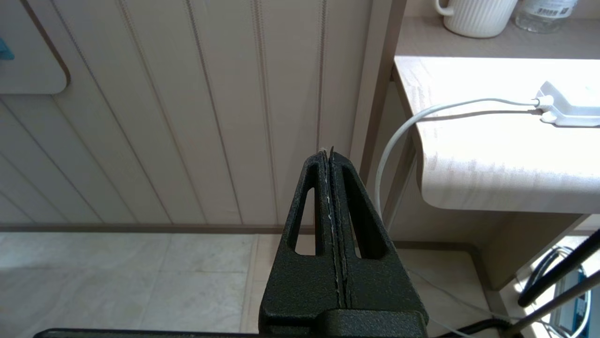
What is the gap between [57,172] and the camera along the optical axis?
2.669ft

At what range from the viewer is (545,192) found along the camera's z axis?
29.3 centimetres

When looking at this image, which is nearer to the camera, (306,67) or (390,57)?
(390,57)

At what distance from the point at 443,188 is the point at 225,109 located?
1.657 feet

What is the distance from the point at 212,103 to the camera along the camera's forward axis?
66.1cm

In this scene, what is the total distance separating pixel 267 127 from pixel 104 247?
27.33 inches

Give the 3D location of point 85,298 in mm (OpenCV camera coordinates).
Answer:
(-608, 369, 869)

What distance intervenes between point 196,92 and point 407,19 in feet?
1.396

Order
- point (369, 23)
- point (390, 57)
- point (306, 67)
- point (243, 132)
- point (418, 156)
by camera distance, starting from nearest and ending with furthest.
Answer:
point (418, 156) → point (390, 57) → point (369, 23) → point (306, 67) → point (243, 132)

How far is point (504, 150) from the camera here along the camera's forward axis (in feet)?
0.957

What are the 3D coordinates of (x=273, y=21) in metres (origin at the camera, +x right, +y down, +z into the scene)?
(-0.045, -0.260, 0.539)

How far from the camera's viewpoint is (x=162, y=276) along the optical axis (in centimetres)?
90.4

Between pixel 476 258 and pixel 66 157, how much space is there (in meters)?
1.187

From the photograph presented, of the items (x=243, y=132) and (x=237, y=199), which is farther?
(x=237, y=199)

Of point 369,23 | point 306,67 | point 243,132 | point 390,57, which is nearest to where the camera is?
point 390,57

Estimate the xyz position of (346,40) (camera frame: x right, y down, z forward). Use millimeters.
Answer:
(87, -236, 560)

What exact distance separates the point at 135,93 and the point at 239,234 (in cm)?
54.2

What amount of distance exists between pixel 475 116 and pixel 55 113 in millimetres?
810

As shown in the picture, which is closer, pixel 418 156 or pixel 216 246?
pixel 418 156

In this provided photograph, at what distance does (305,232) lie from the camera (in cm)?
103.4

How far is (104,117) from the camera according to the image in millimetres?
684

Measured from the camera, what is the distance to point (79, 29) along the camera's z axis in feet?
1.792

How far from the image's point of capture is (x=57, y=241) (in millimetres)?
987
